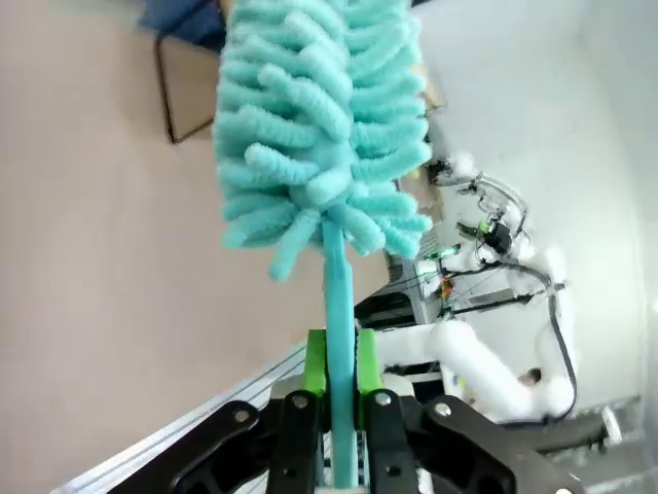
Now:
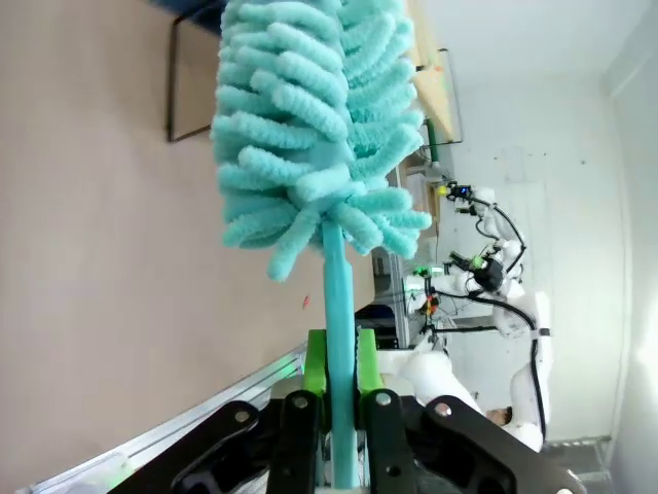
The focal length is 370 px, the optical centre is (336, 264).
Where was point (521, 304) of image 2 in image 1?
[534, 262]
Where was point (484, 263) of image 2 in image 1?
[491, 227]
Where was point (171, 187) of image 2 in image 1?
[178, 184]
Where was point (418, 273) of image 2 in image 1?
[429, 257]
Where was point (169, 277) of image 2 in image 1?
[187, 268]
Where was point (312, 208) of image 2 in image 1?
moved
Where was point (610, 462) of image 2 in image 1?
[643, 421]
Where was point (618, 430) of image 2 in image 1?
[647, 387]
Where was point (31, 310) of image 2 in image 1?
[57, 307]
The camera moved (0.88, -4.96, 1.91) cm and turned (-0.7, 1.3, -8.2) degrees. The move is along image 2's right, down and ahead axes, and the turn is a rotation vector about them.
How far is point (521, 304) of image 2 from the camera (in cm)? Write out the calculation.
Match in image 1: (534, 262)
Lens distortion: too large to triangulate
Depth: about 104.5 cm
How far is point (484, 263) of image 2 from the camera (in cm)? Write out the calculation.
Match in image 1: (491, 227)
Lens distortion: too large to triangulate
Depth: about 105.5 cm
